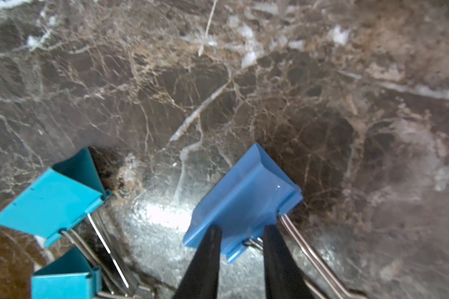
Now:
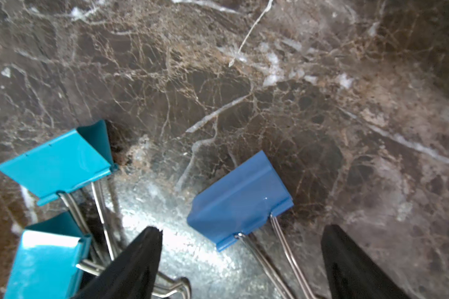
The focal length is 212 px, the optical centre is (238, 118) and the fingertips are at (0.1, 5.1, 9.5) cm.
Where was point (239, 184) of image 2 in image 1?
[237, 186]
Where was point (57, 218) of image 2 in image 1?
[68, 254]
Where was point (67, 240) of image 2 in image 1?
[75, 278]
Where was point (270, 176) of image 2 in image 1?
[268, 171]
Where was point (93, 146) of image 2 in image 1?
[76, 179]
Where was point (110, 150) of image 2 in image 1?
[98, 177]
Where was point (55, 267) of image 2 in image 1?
out of view
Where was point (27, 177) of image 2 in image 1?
[24, 223]
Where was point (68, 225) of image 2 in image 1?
[77, 260]
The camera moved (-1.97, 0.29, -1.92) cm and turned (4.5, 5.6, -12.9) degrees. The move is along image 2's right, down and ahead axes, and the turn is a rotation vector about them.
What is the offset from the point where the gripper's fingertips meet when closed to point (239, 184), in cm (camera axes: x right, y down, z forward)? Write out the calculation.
Match in image 1: (237, 186)
Lens distortion: small
Without the rotation = (237, 186) rotated by (-4.5, -5.6, 12.9) degrees = (198, 201)
Parallax in x = 198 − 239 = -41 px
Pixels from centre = 198 − 238 = -40 px
Depth = (focal length × move right − pixels from centre × move ahead) / parallax = (212 × (-1.97) − (-40) × (-1.92)) / (-41) = (-417.64 − 76.8) / (-41) = -494.44 / (-41) = 12.1 cm
Right of the camera ≈ 0.1 cm
Down from the camera ≈ 3.5 cm
From the fingertips = (right, down, depth) − fingertips = (0.1, 3.5, 12.1) − (0.1, 5.1, 9.5) = (0.0, -1.6, 2.6) cm
Would closing now pinch that exact spot? no
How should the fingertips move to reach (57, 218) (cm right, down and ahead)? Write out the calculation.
Match in image 1: (68, 254)
Lens distortion: small
Without the rotation = (68, 254) rotated by (-4.5, -5.6, 12.9) degrees = (-13, 243)
Parallax in x = -13 − 57 = -70 px
Pixels from centre = -13 − 238 = -251 px
Depth = (focal length × move right − pixels from centre × move ahead) / parallax = (212 × (-1.97) − (-251) × (-1.92)) / (-70) = (-417.64 − 481.92) / (-70) = -899.56 / (-70) = 12.9 cm
Right of the camera ≈ -11.0 cm
Down from the camera ≈ 5.7 cm
From the fingertips = (right, down, depth) − fingertips = (-11.0, 5.7, 12.9) − (0.1, 5.1, 9.5) = (-11.1, 0.6, 3.4) cm
Would closing now pinch that exact spot? no
